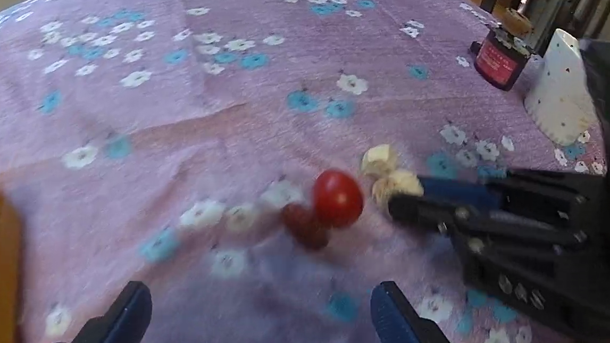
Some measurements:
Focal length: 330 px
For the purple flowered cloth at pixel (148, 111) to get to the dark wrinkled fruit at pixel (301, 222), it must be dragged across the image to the right.
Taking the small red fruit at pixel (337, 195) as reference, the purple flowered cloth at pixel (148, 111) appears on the left side in the photo.
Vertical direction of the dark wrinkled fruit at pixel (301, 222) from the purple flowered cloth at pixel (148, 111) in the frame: down
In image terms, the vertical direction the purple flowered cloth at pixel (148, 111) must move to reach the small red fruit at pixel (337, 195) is down.
